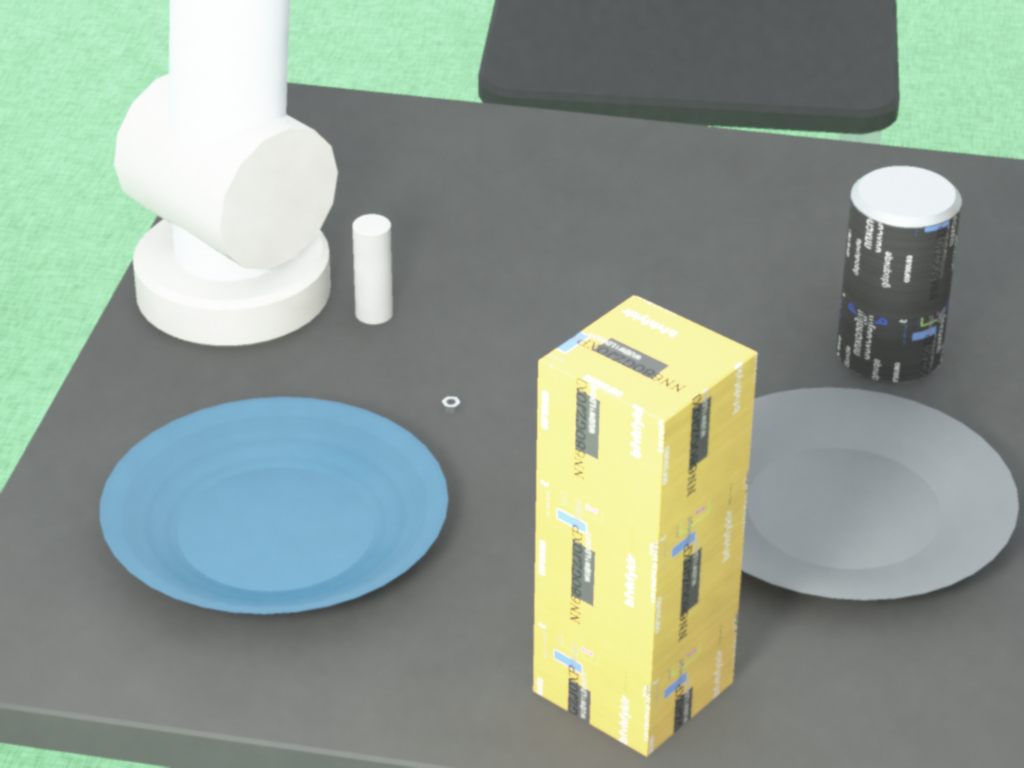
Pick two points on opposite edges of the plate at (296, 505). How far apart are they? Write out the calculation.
Real size ≈ 19.6 cm
Edges: (100, 505), (446, 505)
Size in pixels = 446 − 100 = 346 px
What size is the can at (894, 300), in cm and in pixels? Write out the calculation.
Real size ≈ 13.4 cm
Edges: (885, 383), (909, 167)
Size in pixels = √((909 − 885)² + (383 − 167)²) = 217 px
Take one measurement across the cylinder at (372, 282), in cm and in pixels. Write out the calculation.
Real size ≈ 7.1 cm
Edges: (371, 215), (374, 323)
Size in pixels = √((374 − 371)² + (323 − 215)²) = 108 px
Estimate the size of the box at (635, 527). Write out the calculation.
Real size ≈ 23.3 cm
Edges: (619, 740), (652, 304)
Size in pixels = √((652 − 619)² + (740 − 304)²) = 437 px
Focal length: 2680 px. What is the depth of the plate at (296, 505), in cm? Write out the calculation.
Distance = focal length × real size ÷ size in pixels = 2680 × 19.6 ÷ 346 = 151.8 cm
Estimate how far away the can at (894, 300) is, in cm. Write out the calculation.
Distance = focal length × real size ÷ size in pixels = 2680 × 13.4 ÷ 217 = 165.5 cm
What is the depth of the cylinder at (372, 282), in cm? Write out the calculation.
Distance = focal length × real size ÷ size in pixels = 2680 × 7.1 ÷ 108 = 176.2 cm
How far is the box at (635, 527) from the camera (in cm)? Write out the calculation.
Distance = focal length × real size ÷ size in pixels = 2680 × 23.3 ÷ 437 = 142.9 cm
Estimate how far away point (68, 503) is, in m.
1.556
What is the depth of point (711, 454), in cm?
131.3
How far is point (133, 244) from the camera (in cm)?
337.4
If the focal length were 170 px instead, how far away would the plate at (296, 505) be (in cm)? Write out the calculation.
Distance = focal length × real size ÷ size in pixels = 170 × 19.6 ÷ 346 = 9.6 cm
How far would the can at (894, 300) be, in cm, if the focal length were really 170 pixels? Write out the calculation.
Distance = focal length × real size ÷ size in pixels = 170 × 13.4 ÷ 217 = 10.5 cm
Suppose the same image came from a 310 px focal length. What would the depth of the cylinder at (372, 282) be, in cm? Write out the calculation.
Distance = focal length × real size ÷ size in pixels = 310 × 7.1 ÷ 108 = 20.4 cm
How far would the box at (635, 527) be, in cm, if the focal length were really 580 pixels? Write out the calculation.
Distance = focal length × real size ÷ size in pixels = 580 × 23.3 ÷ 437 = 30.9 cm
